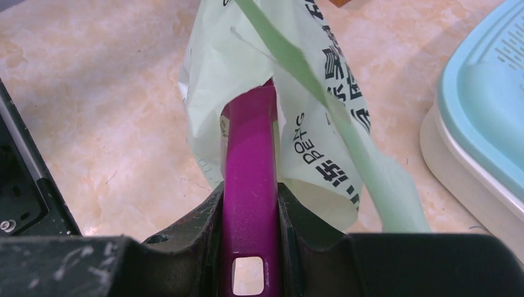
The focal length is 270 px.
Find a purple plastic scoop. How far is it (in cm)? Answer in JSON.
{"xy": [249, 211], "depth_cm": 10.8}
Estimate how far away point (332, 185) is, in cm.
15.5
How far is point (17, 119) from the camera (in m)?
0.36
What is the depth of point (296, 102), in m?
0.15
